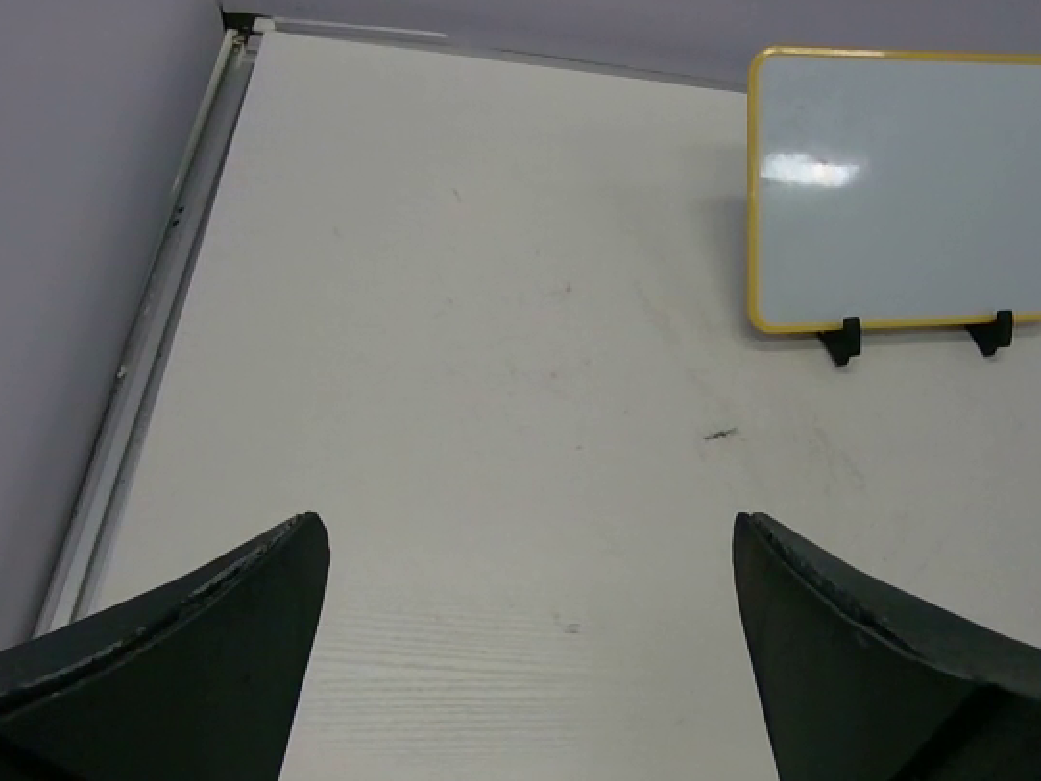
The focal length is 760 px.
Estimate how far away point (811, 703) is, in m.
0.105
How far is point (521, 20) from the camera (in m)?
0.749
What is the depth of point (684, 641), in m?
0.488
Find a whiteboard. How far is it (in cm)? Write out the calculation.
Position in the image: (911, 183)
Edge pixels: (911, 324), (917, 54)
Size in pixels = √((917 − 911)² + (324 − 54)²) = 270 px
Physical size ≈ 20.7 cm
Depth = focal length × physical size / size in pixels = 760 × 20.7 / 270 = 58.3 cm
